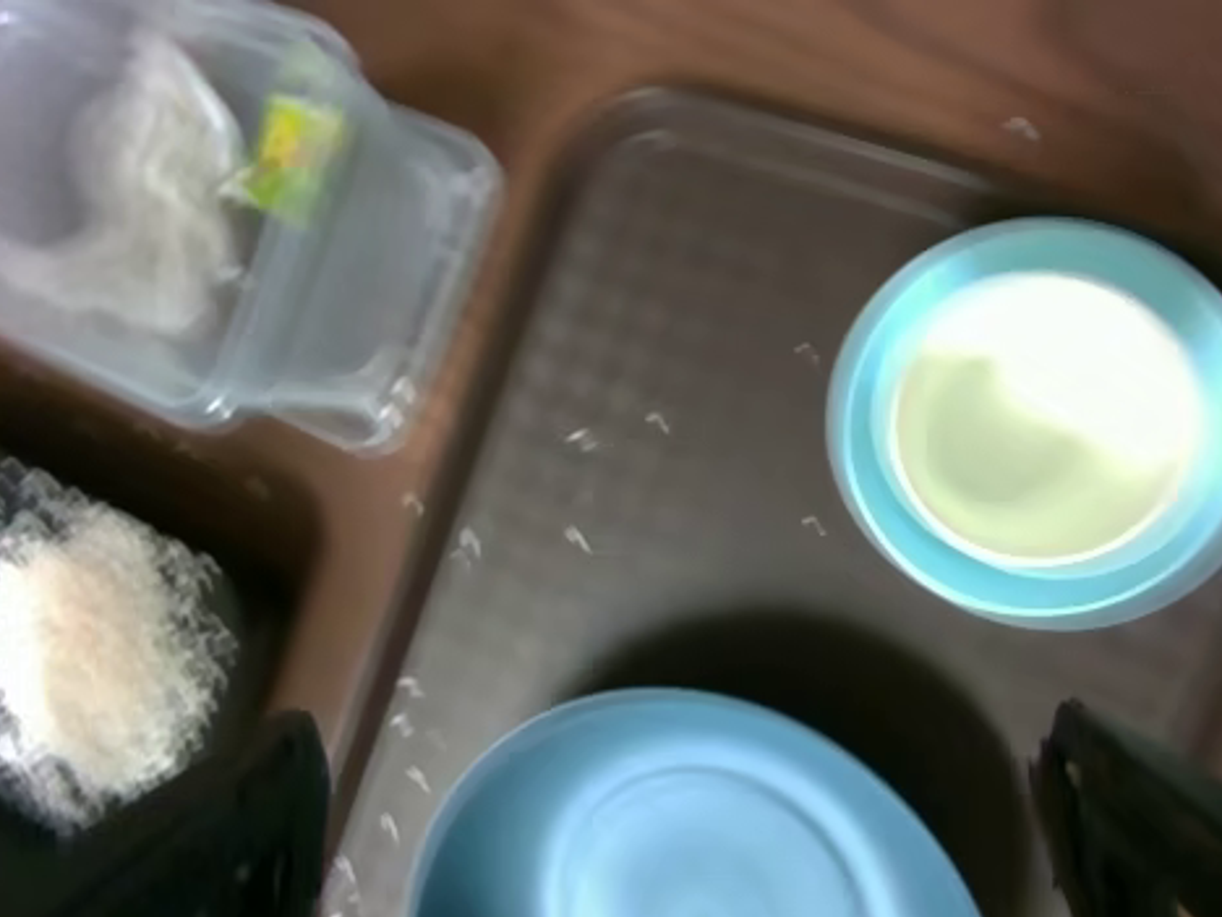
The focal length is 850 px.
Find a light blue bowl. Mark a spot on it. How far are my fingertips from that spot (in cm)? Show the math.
Where the fingertips would meet: pixel (666, 777), depth ≈ 9.5 cm
Light blue bowl: pixel (870, 497), depth ≈ 26.6 cm
Ahead = object depth − fingertip depth = 26.6 − 9.5 = 17.1 cm
Right of the fingertips ≈ 6.4 cm
Down from the fingertips ≈ -2.5 cm
Straight-line distance = √(ahead² + right² + down²) = √(17.1² + 6.4² + (-2.5)²) = 18.4 cm
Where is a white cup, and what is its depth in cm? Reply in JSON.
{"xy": [1043, 416], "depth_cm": 29.1}
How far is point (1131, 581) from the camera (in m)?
0.250
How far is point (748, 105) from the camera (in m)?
0.329
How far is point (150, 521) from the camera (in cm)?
39.4
